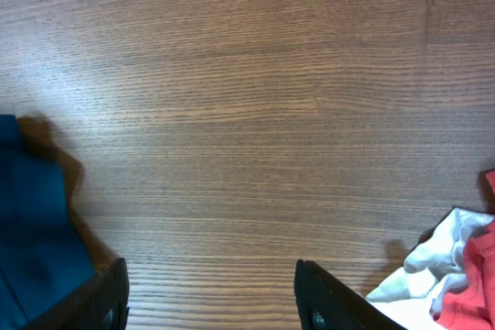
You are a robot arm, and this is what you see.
1. Along the approach axis only, how far from the fingertips to the red cloth at [478, 308]? Give it in meters. Round it.
0.09 m.
2. Determine, in the wrist camera frame, whether the TCP must shift up or down to point straight at the red cloth at [478, 308].
Down.
3. Which way is the red cloth at [478, 308] from the gripper, left or right?
Right.
